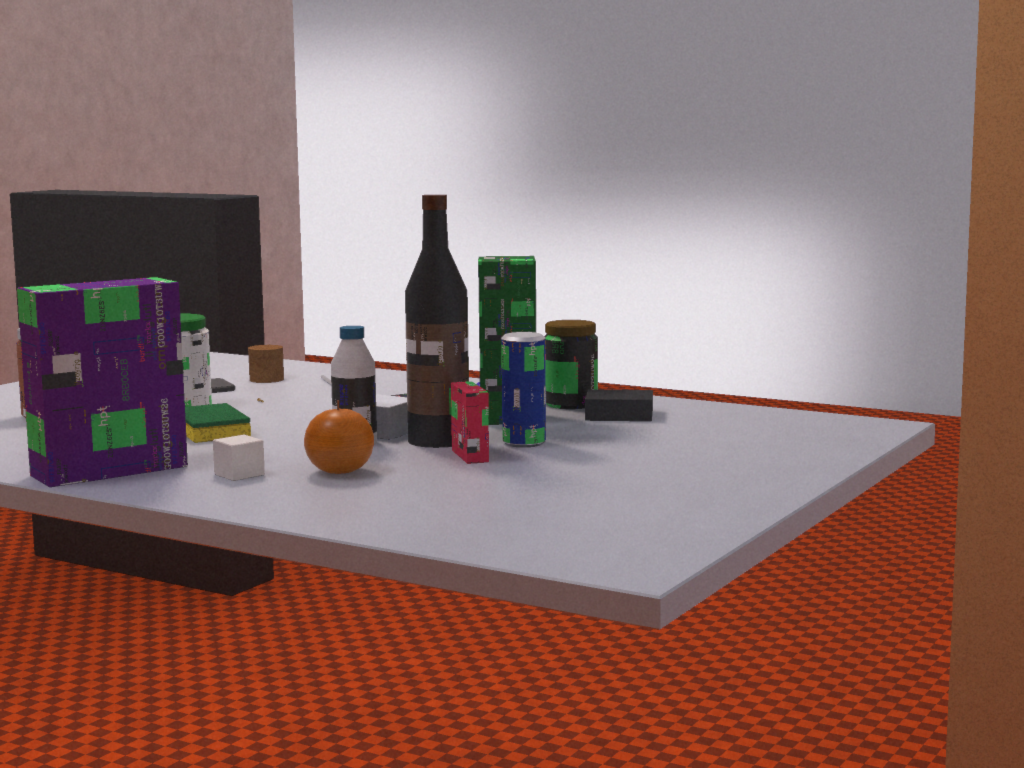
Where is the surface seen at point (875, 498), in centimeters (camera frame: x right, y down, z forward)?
(117.1, 36.9, 487.5)

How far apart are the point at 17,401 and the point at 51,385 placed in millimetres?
550

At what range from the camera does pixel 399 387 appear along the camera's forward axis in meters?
2.22

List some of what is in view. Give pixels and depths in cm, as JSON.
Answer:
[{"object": "bottle", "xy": [354, 376], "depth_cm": 181.3}]

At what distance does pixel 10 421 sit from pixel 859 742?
181.5cm

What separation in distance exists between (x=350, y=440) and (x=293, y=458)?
0.14 metres

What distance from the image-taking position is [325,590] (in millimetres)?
3999

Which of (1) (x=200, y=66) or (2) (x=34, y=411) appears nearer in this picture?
(2) (x=34, y=411)

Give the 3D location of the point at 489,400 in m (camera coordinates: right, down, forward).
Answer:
(-0.029, 0.021, 1.948)

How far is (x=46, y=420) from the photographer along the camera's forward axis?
64.47 inches

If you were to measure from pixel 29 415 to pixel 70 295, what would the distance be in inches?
5.91

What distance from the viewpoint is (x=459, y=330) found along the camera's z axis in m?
1.81

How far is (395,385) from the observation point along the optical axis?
7.348 ft

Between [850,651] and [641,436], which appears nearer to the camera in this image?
[641,436]

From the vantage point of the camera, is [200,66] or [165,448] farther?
[200,66]

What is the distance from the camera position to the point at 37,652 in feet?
11.69

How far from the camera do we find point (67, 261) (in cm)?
407.4

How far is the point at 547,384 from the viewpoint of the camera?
6.746ft
